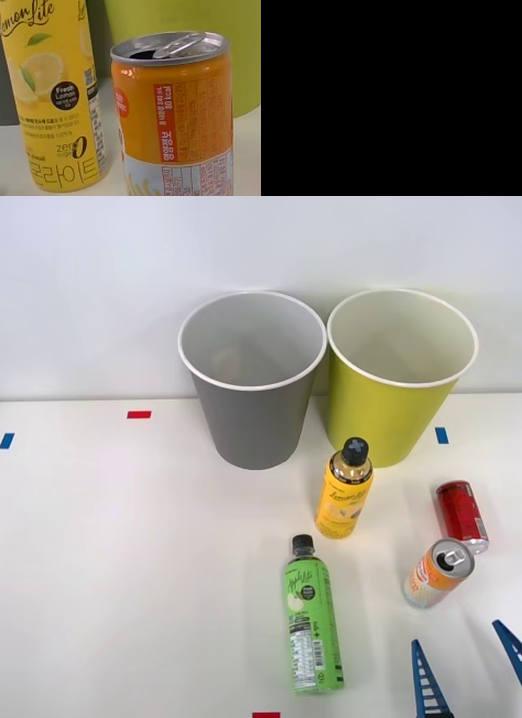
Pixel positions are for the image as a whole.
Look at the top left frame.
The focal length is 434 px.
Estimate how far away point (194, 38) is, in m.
0.192
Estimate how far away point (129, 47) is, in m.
0.201
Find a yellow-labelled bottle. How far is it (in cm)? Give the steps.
Position in the image: (46, 54)
Opposite edges: (5, 53), (91, 40)
Size in the image = √((91 − 5)² + (53 − 40)²) = 87 px
Actual size ≈ 6.1 cm
Depth = focal length × actual size / size in the image = 434 × 6.1 / 87 = 30.4 cm
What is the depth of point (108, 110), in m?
0.494
